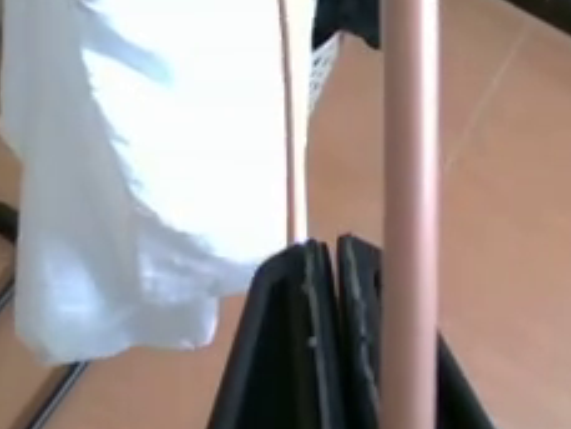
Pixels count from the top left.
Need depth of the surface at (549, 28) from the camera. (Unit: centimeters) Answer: It's about 171.5 cm away.
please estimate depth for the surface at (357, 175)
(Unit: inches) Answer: About 58.4 in from the camera.
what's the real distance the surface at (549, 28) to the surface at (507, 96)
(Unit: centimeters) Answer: Around 20.5 cm.
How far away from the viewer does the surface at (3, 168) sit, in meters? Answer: Depth: 1.391 m.
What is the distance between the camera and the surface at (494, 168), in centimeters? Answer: I'd estimate 153.8 cm.
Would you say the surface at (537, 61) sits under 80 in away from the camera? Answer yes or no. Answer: Yes.
